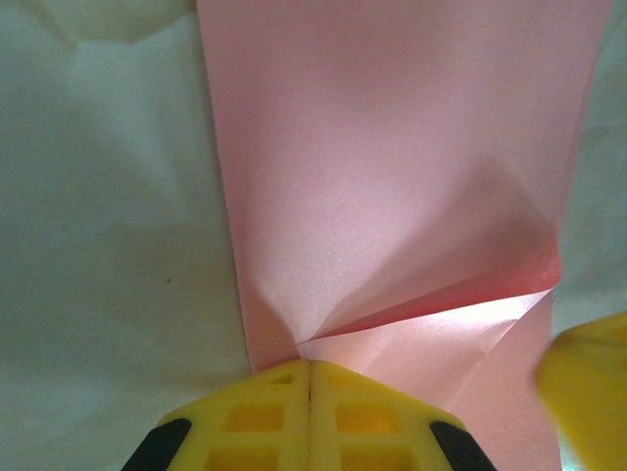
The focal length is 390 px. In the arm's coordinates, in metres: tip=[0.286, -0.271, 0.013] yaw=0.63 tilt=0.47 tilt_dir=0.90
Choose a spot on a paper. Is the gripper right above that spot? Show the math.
Paper: at (399, 136)
Spot straight below the gripper: (309, 378)
Offset right in the picture ≈ 0.019 m
Offset up in the picture ≈ 0.057 m
Picture right, in the arm's axes = (cos(yaw), sin(yaw)) = (cos(0.63), sin(0.63)) = (0.808, 0.589)
Picture up, in the arm's axes = (-sin(yaw), cos(yaw)) = (-0.589, 0.808)
Move = offset right × picture right + offset up × picture up = 0.019 × (0.808, 0.589) + 0.057 × (-0.589, 0.808) = (-0.018, 0.057) m
Target = tip + move = (0.286, -0.271) + (-0.018, 0.057) = (0.268, -0.214) m
Length of the move = √((-0.018)² + 0.057²) = 0.060 m
Lined up (within 0.02 m)? 0.060 ≥ 0.02, so no
